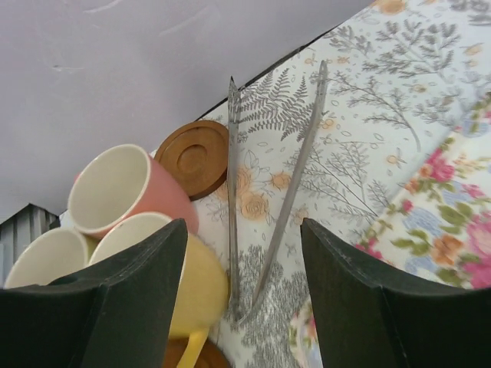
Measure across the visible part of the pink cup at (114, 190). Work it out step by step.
True size ≈ 9.4 cm
Edges: (70, 193), (181, 187)
Size in the image = √((181 − 70)² + (193 − 187)²) = 111 px
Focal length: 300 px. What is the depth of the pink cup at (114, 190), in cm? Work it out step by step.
Depth = focal length × true size ÷ size in the image = 300 × 9.4 ÷ 111 = 25.4 cm
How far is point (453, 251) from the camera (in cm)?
22.5
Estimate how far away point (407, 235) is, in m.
0.24
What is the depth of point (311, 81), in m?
0.36
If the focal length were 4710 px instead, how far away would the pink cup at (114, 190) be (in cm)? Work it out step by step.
Depth = focal length × true size ÷ size in the image = 4710 × 9.4 ÷ 111 = 398.9 cm
